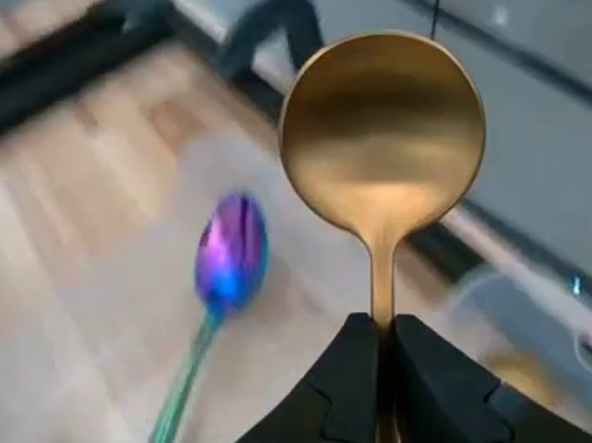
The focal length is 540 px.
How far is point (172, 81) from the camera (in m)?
0.432
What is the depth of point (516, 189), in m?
1.351
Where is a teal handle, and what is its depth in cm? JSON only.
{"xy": [169, 419], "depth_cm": 27.6}
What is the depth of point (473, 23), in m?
1.715
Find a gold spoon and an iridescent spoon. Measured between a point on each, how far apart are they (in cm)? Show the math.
Gold spoon: pixel (382, 113), depth ≈ 10.8 cm
Iridescent spoon: pixel (232, 248), depth ≈ 27.7 cm
Difference across the image ≈ 7.0 cm
Depth difference = 27.7 - 10.8 = 16.9 cm
Distance = √(difference across the image² + depth difference²) = √(7.0² + 16.9²) = 18.3 cm
